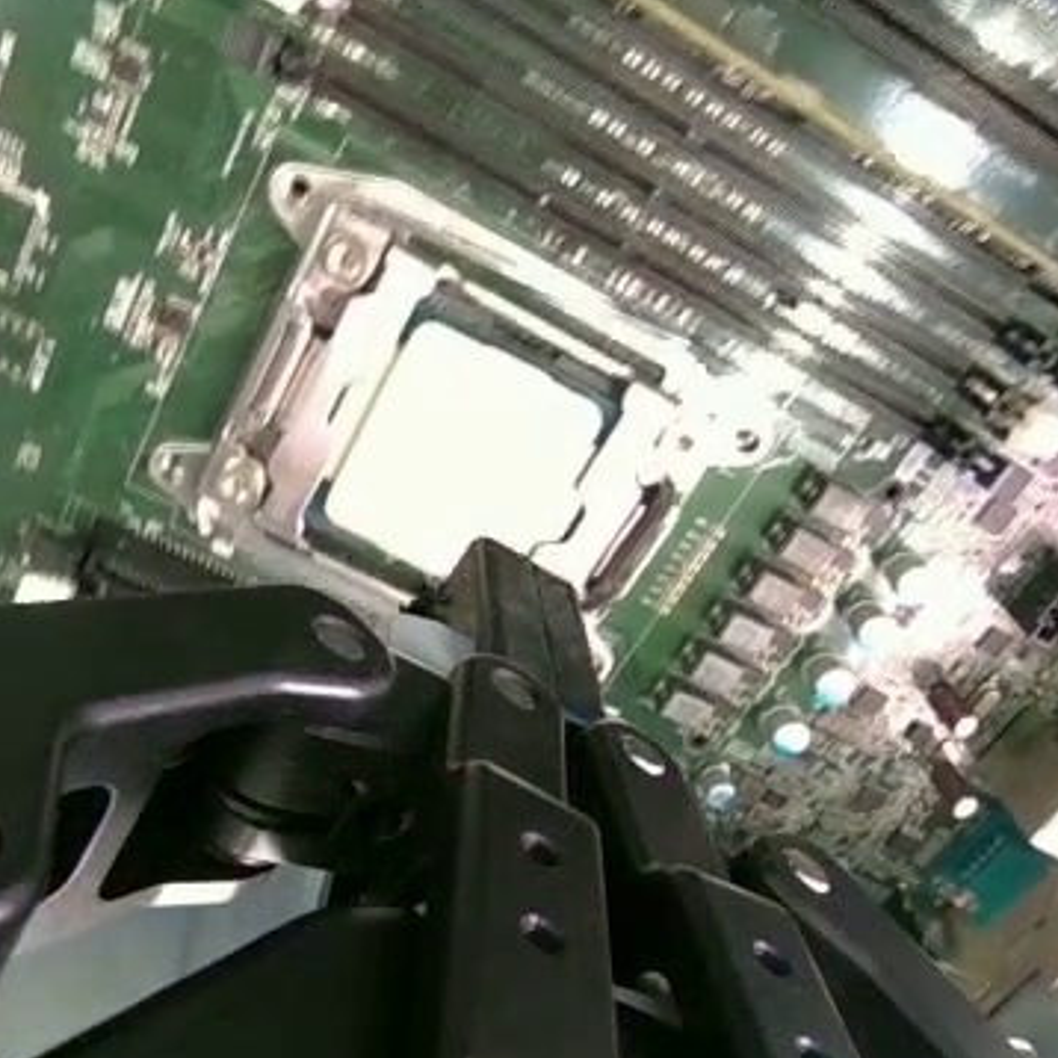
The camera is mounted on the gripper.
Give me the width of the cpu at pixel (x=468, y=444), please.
It's about 42 millimeters across.
